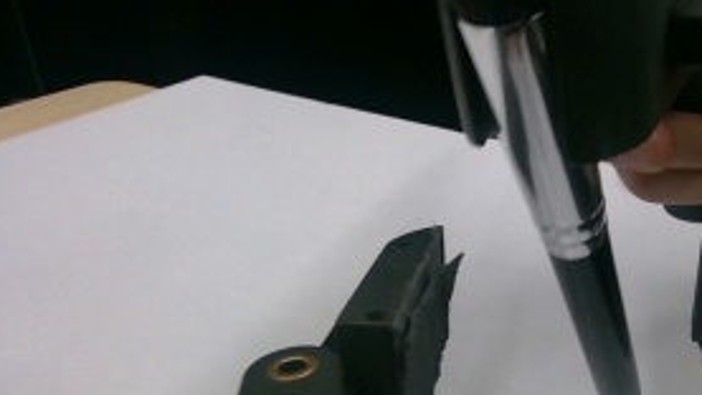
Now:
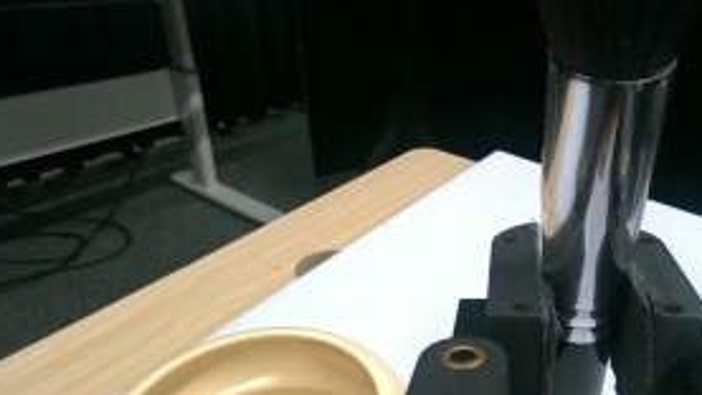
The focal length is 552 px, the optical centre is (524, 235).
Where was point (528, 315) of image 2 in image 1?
on the gripper
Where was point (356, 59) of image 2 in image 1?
[98, 21]
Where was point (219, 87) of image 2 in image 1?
out of view
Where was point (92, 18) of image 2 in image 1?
out of view
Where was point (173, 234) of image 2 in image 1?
out of view
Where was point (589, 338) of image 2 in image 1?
moved
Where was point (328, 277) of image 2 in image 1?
out of view
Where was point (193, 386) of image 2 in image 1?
out of view
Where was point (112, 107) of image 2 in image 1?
out of view
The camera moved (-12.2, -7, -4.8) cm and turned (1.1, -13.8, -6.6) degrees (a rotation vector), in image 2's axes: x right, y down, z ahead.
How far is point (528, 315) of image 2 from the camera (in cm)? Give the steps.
Same point in image 1: it moves with the camera, so can't triangulate
Depth ~ 7.7 cm
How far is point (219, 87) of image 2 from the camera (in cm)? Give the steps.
Same point in image 1: out of view, so can't triangulate
Depth ~ 198.6 cm
